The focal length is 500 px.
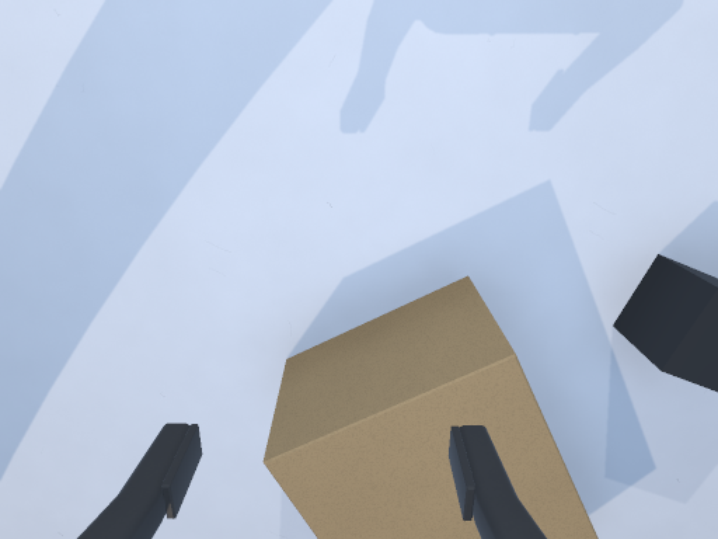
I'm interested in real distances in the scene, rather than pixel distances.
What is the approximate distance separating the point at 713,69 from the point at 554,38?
7.8cm

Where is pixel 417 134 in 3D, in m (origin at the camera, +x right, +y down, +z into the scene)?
(0.028, -0.066, 0.246)

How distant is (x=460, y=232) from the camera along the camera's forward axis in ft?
0.864

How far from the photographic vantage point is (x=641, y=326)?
0.262m

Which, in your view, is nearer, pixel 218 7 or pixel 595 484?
pixel 218 7

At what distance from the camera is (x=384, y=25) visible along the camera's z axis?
0.229 meters

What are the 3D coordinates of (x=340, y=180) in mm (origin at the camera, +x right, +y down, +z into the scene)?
(-9, -45, 253)

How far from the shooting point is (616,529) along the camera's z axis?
338 mm

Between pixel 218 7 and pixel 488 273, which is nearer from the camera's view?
pixel 218 7

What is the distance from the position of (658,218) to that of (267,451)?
8.91 inches

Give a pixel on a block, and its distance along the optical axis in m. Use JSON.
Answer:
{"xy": [675, 322], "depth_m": 0.242}

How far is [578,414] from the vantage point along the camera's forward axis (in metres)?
0.305

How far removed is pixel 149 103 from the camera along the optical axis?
0.783ft

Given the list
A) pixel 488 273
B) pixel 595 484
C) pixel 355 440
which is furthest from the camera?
pixel 595 484

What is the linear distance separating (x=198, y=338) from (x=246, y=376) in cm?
3.5

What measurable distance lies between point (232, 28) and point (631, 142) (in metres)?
0.199

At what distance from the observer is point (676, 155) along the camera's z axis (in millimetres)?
251

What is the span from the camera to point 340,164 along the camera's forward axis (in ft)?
0.821

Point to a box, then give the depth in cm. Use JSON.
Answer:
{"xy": [398, 417], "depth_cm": 20.2}
